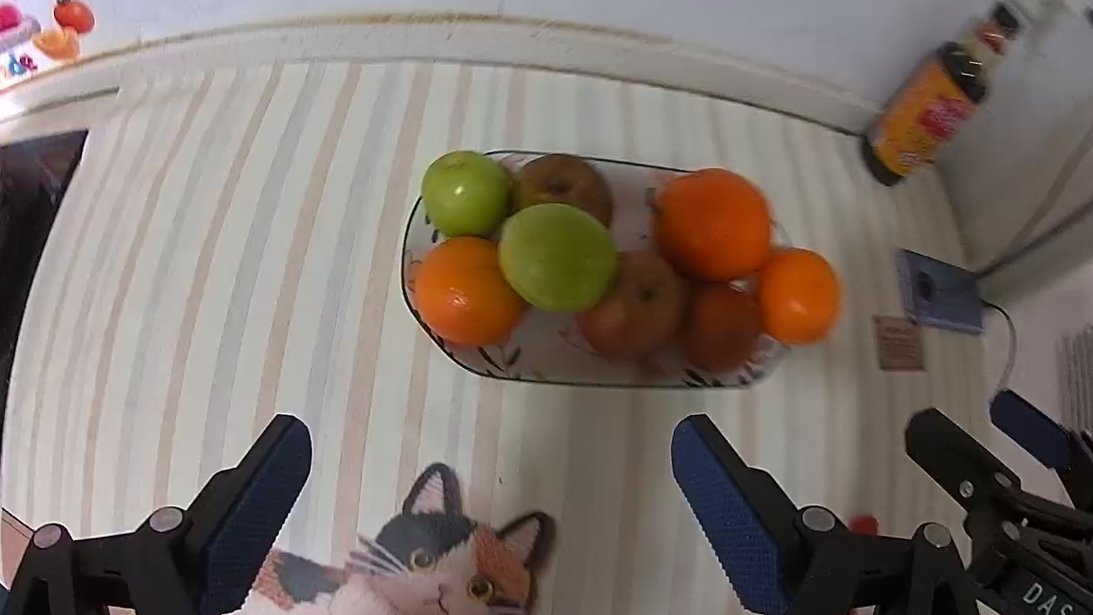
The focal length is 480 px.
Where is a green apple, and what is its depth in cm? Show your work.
Location: (556, 254)
Edge pixels: (499, 257), (616, 257)
Span in the image = 616 − 499 = 117 px
True span ≈ 6.0 cm
Depth = focal length × true span ÷ span in the image = 480 × 6.0 ÷ 117 = 24.6 cm
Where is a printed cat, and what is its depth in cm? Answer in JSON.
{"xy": [444, 582], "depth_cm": 24.8}
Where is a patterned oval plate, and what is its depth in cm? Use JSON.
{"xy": [548, 349], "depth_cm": 29.1}
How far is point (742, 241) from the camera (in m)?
0.26
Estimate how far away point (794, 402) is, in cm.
29.0
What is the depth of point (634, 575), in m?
0.25
